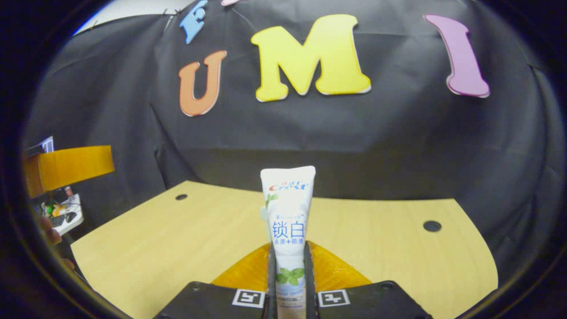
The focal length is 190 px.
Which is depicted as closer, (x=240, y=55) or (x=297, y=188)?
(x=297, y=188)

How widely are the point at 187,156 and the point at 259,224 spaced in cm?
51.6

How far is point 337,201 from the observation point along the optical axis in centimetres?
50.1

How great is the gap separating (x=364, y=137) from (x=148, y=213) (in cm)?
71.9

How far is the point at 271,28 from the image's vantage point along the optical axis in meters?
0.480

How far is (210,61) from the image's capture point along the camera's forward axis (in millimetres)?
600

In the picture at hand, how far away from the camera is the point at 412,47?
0.309 m

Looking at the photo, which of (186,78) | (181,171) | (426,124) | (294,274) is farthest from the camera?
(181,171)

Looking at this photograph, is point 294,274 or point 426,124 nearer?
point 294,274

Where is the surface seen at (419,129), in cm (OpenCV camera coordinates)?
(35.6, -9.4, 37.8)

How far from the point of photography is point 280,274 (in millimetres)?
103

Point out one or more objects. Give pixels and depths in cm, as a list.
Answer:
- toothpaste (288,221): 12.7 cm

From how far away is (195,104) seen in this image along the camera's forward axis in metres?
0.672

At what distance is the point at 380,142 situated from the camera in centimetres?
43.8

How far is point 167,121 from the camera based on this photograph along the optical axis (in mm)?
783

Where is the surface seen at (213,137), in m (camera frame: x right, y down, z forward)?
(-0.263, -0.094, 0.647)

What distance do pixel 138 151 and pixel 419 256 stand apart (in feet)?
4.185

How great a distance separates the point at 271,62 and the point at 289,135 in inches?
11.11
